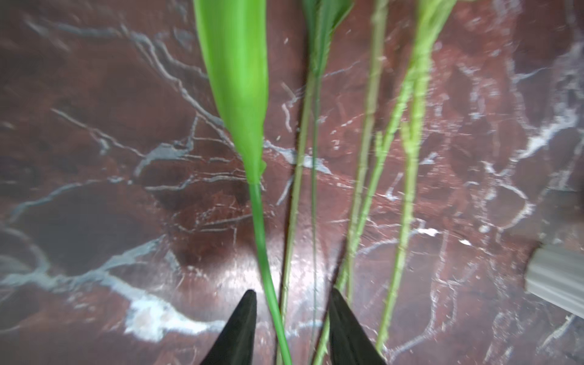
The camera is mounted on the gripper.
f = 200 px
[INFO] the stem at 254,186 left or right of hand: Left.
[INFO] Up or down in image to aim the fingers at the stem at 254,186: Up.
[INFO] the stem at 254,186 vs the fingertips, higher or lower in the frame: Higher.
